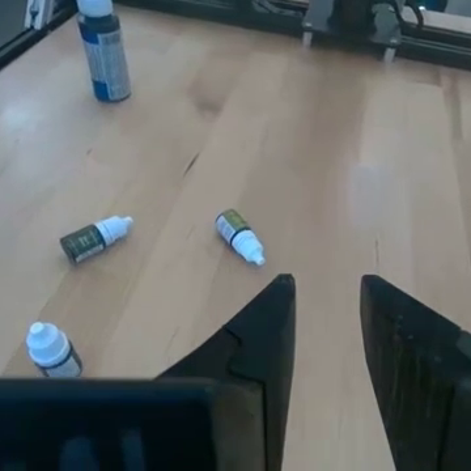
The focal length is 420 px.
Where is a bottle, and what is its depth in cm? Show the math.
Location: (100, 30)
Edges: (85, 53), (122, 45)
Apparent size = sqrt((122 - 85)**2 + (53 - 45)**2) = 38 px
Actual size ~ 3.3 cm
Depth = focal length * actual size / apparent size = 420 * 3.3 / 38 = 36.5 cm
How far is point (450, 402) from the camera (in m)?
0.063
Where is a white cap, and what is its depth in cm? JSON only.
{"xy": [47, 344], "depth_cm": 20.4}
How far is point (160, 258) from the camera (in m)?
0.292
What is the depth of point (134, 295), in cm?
27.1
